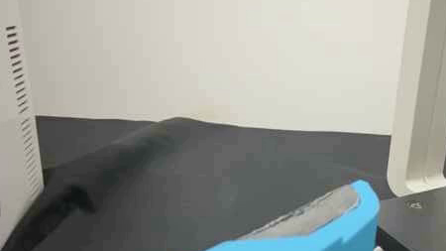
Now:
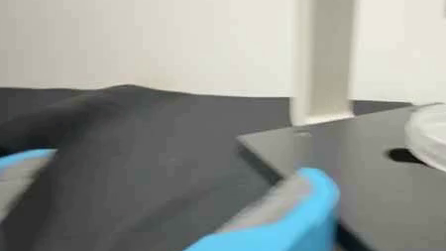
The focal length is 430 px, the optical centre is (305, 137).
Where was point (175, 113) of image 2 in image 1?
[227, 149]
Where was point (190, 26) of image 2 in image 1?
[239, 63]
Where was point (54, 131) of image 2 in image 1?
[119, 167]
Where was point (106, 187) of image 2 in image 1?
[172, 225]
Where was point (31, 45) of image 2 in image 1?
[87, 78]
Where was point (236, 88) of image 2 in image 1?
[280, 123]
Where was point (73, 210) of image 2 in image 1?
[145, 249]
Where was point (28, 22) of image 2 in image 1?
[86, 57]
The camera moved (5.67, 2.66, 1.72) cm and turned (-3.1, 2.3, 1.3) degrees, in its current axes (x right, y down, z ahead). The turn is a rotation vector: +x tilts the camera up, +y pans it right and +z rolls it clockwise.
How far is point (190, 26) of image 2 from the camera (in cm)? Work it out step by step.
Match in image 1: (239, 63)
Lens distortion: small
Without the rotation = (239, 63) rotated by (3.1, -2.3, -1.3) degrees = (218, 40)
Parallax in x = 218 - 190 = 28 px
Pixels from centre = 218 - 305 = -87 px
Depth = (focal length · move right - pixels from centre · move ahead) / parallax = (430 · 5.67 - (-87) · 1.72) / 28 = (2438.1 - (-149.64)) / 28 = 2587.74 / 28 = 92.4 cm
